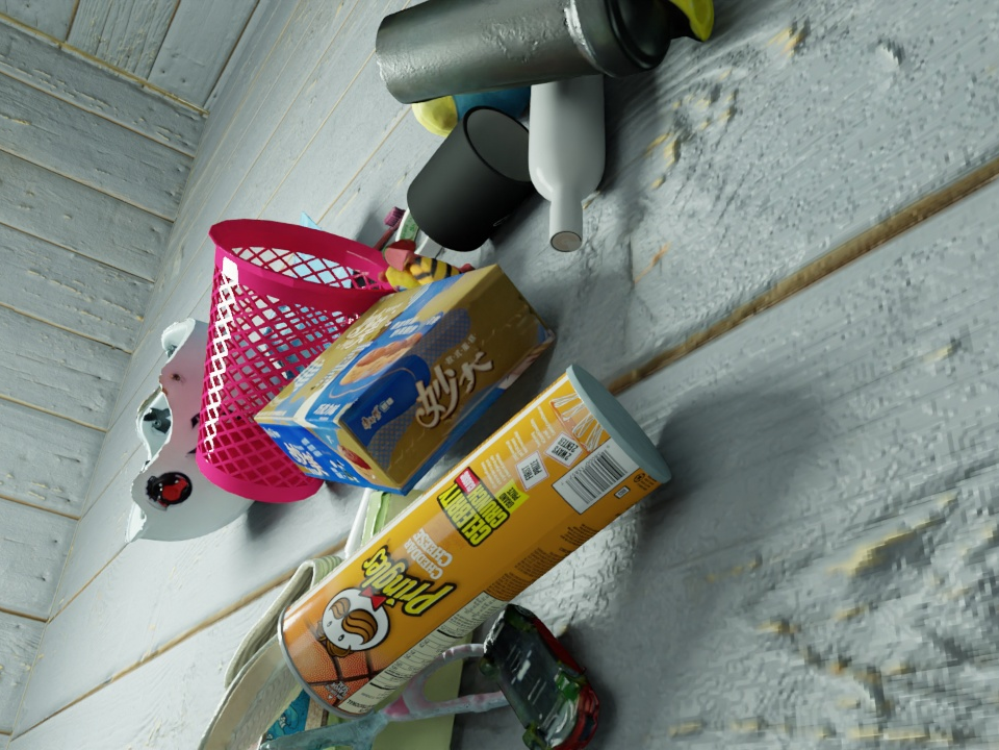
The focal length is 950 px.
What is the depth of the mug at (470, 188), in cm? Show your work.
Opposite edges: (521, 123), (430, 238)
True size across the view ≈ 11.9 cm
Apparent size = sqrt((521 - 430)^2 + (238 - 123)^2) = 147 px
Depth = focal length * true size / apparent size = 950 * 11.9 / 147 = 76.9 cm
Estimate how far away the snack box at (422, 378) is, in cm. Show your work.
Opposite edges: (308, 475), (513, 283)
True size across the view ≈ 20.5 cm
Apparent size = sqrt((513 - 308)^2 + (475 - 283)^2) = 281 px
Depth = focal length * true size / apparent size = 950 * 20.5 / 281 = 69.3 cm
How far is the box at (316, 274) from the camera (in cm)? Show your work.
Opposite edges: (278, 222), (316, 357)
True size across the view ≈ 15.7 cm
Apparent size = sqrt((316 - 278)^2 + (357 - 222)^2) = 140 px
Depth = focal length * true size / apparent size = 950 * 15.7 / 140 = 106.5 cm
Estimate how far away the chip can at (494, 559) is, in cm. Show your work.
Opposite edges: (298, 675), (631, 415)
True size across the view ≈ 22.5 cm
Apparent size = sqrt((631 - 298)^2 + (675 - 415)^2) = 422 px
Depth = focal length * true size / apparent size = 950 * 22.5 / 422 = 50.7 cm
